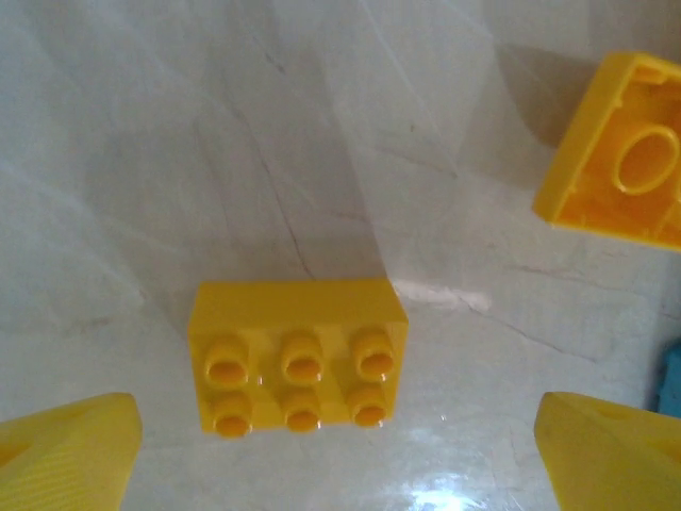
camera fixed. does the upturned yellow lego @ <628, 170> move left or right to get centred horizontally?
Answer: left
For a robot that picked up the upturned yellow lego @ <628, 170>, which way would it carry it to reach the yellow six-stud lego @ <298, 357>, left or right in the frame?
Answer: left
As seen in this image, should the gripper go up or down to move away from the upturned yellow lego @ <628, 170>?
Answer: down
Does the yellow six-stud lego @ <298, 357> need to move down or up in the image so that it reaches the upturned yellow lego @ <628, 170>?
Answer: up
